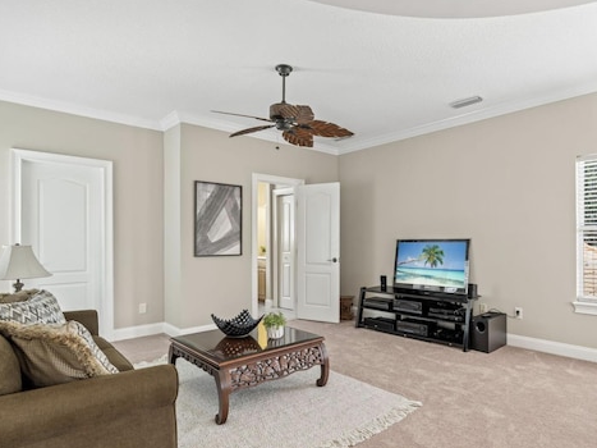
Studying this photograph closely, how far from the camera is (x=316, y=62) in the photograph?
3.38m

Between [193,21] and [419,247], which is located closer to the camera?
[193,21]

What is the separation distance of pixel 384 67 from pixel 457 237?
2375 mm

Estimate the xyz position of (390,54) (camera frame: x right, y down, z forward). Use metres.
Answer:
(0.76, -1.39, 3.20)

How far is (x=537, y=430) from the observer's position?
232cm

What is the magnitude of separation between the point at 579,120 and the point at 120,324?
18.2 ft

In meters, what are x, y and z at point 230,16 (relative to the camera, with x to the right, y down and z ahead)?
(-0.44, -1.39, 2.75)

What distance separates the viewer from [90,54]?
3461mm

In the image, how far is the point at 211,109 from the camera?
4.77m

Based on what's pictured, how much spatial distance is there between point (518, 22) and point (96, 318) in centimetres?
395

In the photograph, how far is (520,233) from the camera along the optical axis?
413 centimetres

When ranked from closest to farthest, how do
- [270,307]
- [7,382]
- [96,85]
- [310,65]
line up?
1. [7,382]
2. [310,65]
3. [96,85]
4. [270,307]

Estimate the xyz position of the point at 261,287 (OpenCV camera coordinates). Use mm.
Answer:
(-700, 1252, 7905)

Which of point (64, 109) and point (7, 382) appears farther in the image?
point (64, 109)

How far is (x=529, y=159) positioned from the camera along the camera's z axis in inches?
160

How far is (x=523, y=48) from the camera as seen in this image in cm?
298

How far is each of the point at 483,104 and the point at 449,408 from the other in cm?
326

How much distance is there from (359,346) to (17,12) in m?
4.05

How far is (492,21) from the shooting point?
2.65m

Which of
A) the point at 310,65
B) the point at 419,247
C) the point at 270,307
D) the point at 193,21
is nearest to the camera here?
the point at 193,21

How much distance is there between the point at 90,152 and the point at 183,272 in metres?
1.72

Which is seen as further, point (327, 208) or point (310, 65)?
point (327, 208)

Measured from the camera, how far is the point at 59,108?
4.66m
